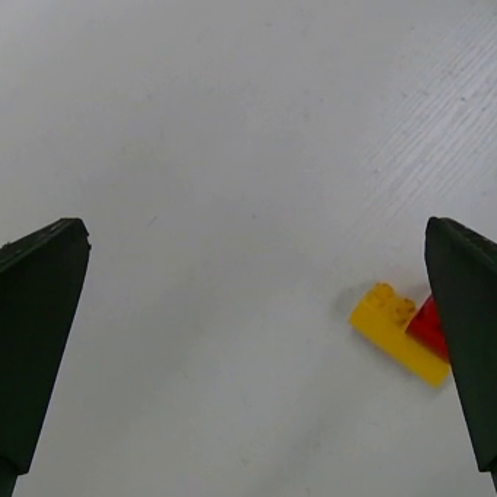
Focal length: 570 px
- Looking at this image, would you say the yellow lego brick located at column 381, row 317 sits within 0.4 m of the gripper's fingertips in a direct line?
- Yes
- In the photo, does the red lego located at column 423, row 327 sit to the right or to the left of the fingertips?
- Right
